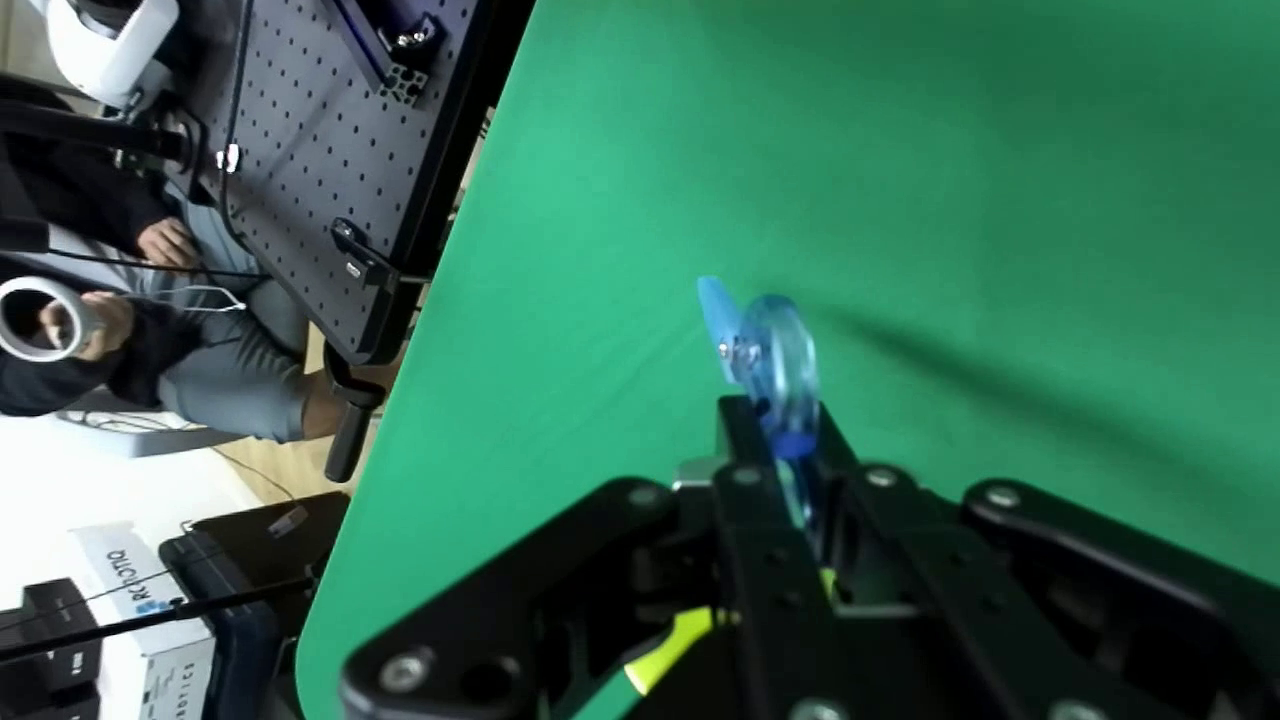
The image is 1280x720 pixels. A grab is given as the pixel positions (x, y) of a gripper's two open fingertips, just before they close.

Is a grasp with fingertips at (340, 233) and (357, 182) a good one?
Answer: No

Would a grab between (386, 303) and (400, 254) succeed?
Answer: Yes

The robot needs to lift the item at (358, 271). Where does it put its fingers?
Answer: [[374, 295], [395, 239]]

